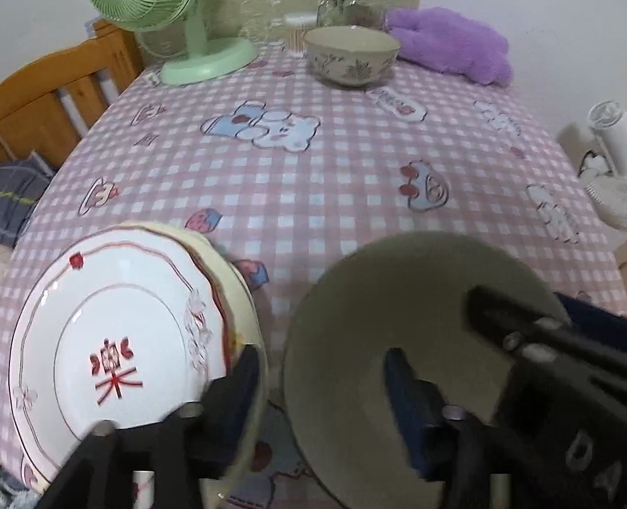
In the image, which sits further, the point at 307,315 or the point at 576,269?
the point at 576,269

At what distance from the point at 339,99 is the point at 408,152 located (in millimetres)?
120

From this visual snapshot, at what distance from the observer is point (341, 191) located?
0.26 m

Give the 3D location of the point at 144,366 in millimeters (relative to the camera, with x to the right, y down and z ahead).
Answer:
(-101, 65, 153)

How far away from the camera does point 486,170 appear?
279 mm

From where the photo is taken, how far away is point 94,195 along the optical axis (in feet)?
0.88

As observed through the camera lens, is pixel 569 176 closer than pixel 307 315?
No

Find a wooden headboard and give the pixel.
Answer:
(44, 96)

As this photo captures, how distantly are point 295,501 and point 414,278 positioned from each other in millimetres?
144

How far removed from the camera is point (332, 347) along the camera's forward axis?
0.12 meters

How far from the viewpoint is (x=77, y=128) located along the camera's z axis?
0.61m

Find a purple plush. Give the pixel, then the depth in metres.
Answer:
(451, 44), 0.364 metres

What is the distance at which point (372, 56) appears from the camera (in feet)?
0.94

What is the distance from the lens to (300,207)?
0.25 m

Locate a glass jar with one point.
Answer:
[359, 2]

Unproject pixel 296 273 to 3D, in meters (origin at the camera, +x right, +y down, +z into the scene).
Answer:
(-0.012, 0.013, 0.215)

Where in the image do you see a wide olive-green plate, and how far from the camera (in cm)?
(391, 304), 13.3 cm

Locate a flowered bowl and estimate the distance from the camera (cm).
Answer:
(352,54), 28.5 cm

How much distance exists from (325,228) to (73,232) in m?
0.26

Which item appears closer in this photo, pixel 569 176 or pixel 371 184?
pixel 371 184

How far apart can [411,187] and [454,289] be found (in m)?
0.15

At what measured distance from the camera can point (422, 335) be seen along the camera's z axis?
13.6 cm
